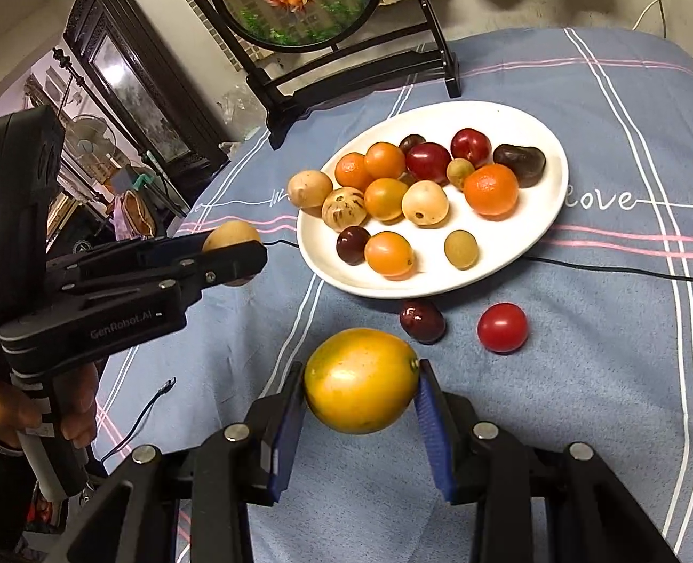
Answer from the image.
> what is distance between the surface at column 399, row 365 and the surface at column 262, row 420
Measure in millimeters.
45
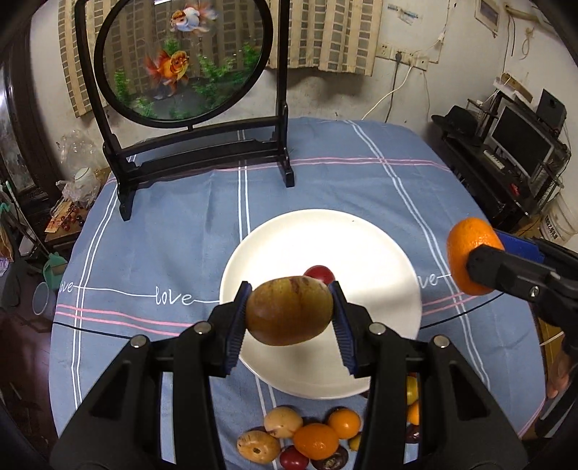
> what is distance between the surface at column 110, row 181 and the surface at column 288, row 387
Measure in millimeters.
564
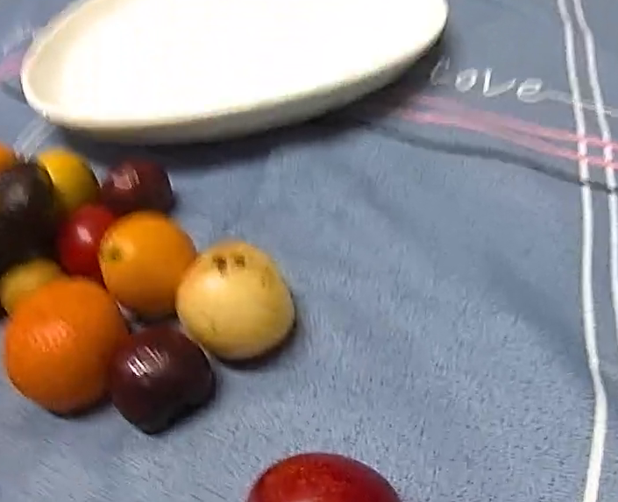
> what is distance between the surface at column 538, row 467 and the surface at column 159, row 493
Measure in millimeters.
114
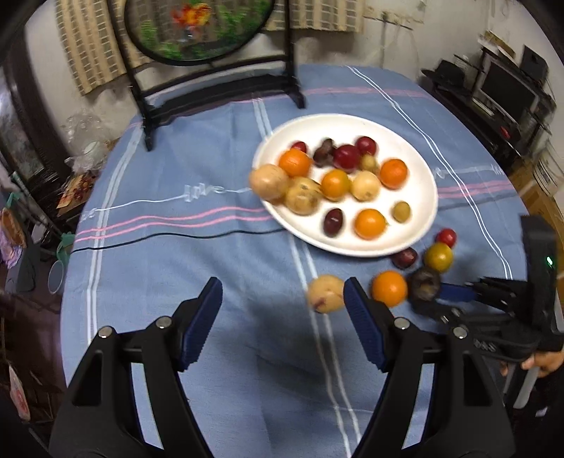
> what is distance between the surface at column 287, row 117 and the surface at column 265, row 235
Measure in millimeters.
269
